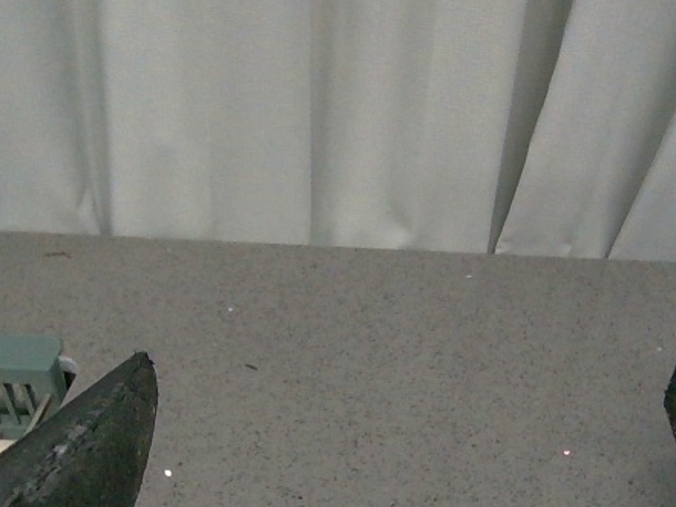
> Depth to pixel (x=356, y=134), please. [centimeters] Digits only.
59.2
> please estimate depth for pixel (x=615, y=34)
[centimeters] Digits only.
52.7
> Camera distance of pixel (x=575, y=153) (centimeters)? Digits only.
58.6
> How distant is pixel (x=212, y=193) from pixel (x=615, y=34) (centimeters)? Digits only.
40.3
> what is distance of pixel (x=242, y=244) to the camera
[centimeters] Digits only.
64.9
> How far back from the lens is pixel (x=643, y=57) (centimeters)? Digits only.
54.8
